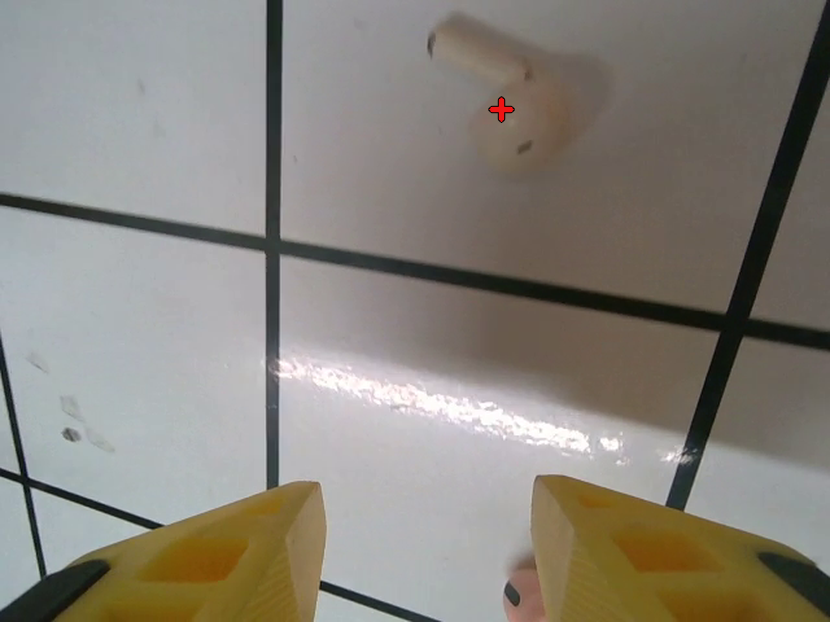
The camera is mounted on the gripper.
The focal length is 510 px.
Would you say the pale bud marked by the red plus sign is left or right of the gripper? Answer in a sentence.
To center on the pale bud marked by the red plus sign, the arm must translate right.
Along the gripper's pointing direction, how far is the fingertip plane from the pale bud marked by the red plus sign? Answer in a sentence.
The remaining forward travel before the fingers are even with the pale bud marked by the red plus sign is 29 mm.
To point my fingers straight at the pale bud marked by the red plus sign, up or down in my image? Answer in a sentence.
In the camera picture, the jaws need to travel toward the pale bud marked by the red plus sign by going up.
